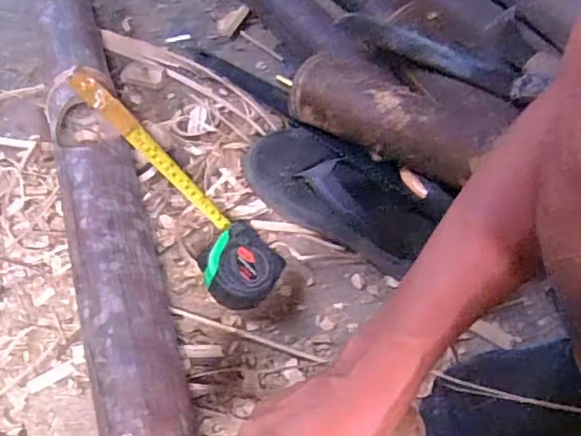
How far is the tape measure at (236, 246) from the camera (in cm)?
61.2
